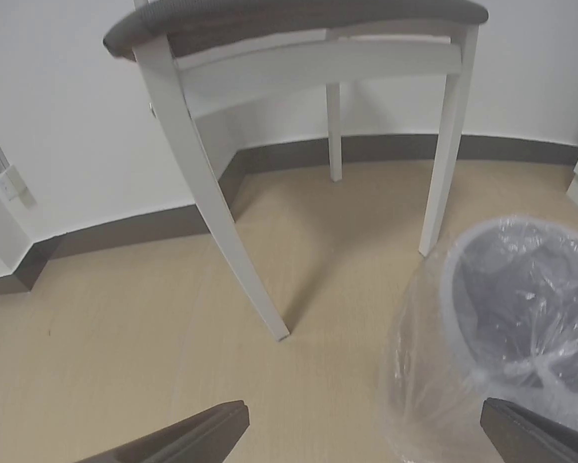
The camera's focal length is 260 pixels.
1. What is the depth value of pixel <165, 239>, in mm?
720 millimeters or so.
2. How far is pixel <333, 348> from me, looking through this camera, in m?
Somewhere near 0.38 meters.
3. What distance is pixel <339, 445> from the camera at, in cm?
Somewhere near 27 centimeters.
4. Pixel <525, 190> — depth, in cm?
58 centimeters from the camera.
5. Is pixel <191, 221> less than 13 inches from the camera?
No
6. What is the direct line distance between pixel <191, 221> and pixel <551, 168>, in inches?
Just about 48 inches.
